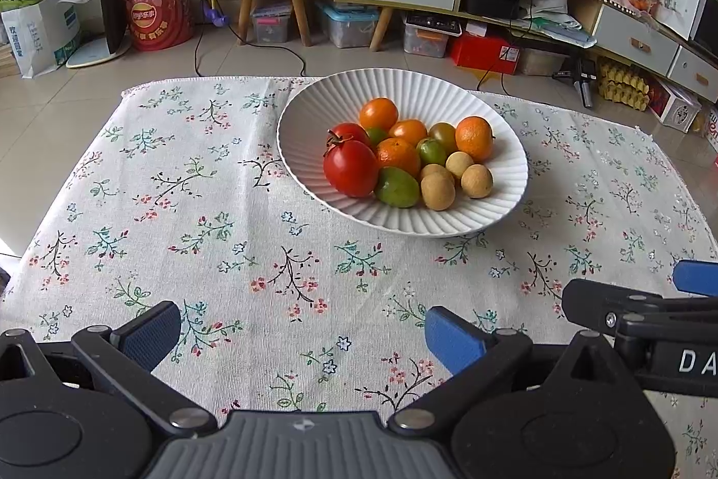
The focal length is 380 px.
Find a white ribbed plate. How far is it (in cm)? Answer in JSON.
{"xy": [333, 100], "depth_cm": 34.1}
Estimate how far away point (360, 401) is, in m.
0.205
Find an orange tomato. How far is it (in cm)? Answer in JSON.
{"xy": [381, 114], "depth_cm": 31.8}
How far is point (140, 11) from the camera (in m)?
1.074
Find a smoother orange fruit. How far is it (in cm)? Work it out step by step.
Location: (398, 153)
Edge pixels: (377, 148), (420, 162)
Size in pixels = sqrt((420 - 377)**2 + (162 - 148)**2) = 45 px
Real size ~ 3.5 cm
Depth = focal length * real size / size in pixels = 380 * 3.5 / 45 = 29.6 cm
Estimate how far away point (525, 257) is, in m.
0.266
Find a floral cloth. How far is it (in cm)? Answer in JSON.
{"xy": [304, 306], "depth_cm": 24.6}
